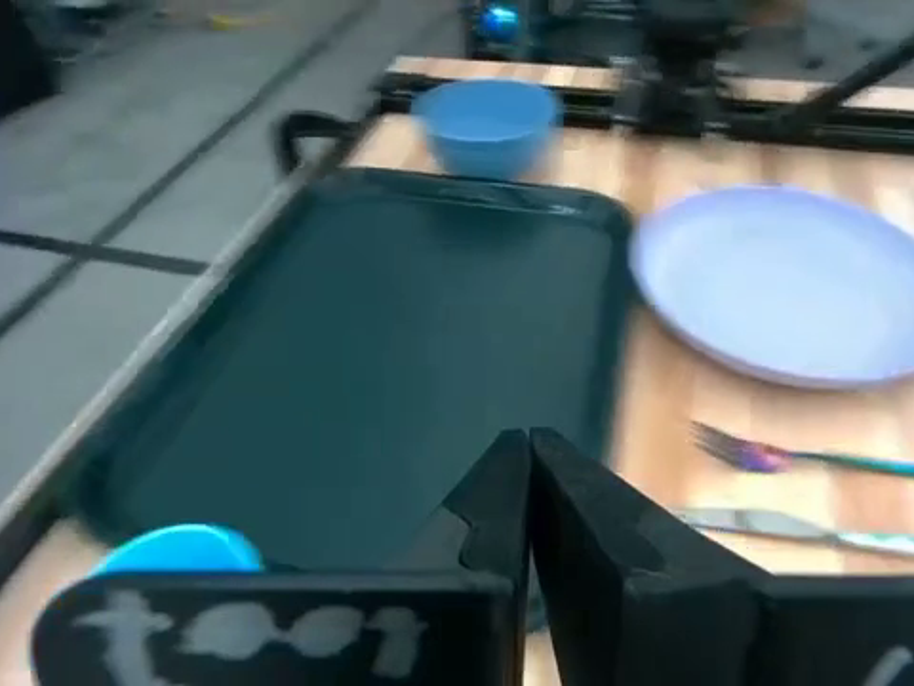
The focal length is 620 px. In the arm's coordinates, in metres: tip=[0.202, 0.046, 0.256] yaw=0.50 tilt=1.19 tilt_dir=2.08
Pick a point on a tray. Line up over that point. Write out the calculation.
Tray: pixel (410, 326)
Spot straight below the gripper: below the image
Gap right in the image ≈ -0.071 m
Gap up in the image ≈ 0.331 m
Image right, in the arm's axes = (cos(yaw), sin(yaw)) = (cos(0.50), sin(0.50)) = (0.878, 0.479)
Image up, in the arm's axes = (-sin(yaw), cos(yaw)) = (-0.479, 0.878)
Move = gap right * image right + gap up * image up = -0.071 * (0.878, 0.479) + 0.331 * (-0.479, 0.878) = (-0.221, 0.257) m
New position = tip + move = (0.202, 0.046) + (-0.221, 0.257) = (-0.019, 0.303) m
Length of the move = sqrt((-0.221)^2 + 0.257^2) = 0.339 m
Lined up before the move (within 0.02 m)? 0.339 >= 0.02, so no
